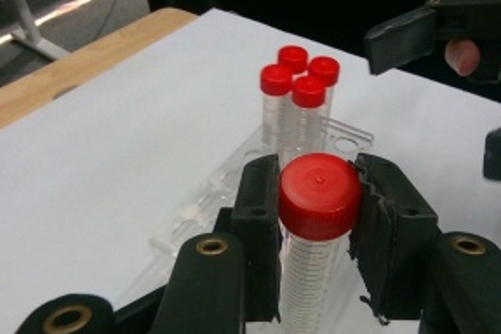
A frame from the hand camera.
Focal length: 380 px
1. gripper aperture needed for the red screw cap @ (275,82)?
0.019 m.
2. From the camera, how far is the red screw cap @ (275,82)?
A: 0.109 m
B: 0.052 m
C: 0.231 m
C
